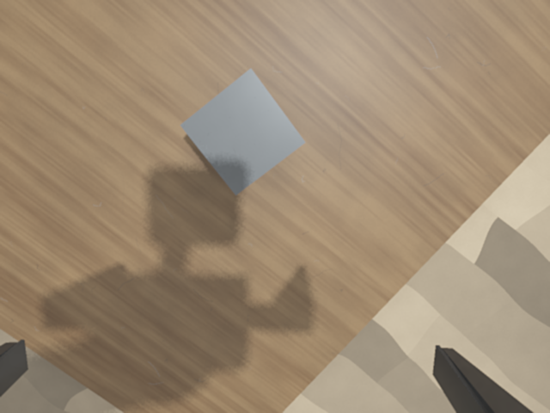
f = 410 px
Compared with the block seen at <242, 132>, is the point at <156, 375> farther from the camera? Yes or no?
Yes.
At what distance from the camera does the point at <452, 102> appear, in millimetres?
The point at <452, 102> sits 240 millimetres from the camera.
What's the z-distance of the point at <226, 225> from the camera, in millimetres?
The point at <226, 225> sits 254 millimetres from the camera.
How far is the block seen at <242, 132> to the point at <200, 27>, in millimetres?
Measured point to point, the block seen at <242, 132> and the point at <200, 27> are 76 millimetres apart.
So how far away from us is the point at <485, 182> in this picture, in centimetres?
From the viewpoint of this photo, the point at <485, 182> is 25.0 centimetres away.
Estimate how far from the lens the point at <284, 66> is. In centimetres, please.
Along the camera's viewing axis, the point at <284, 66> is 23.5 centimetres out.
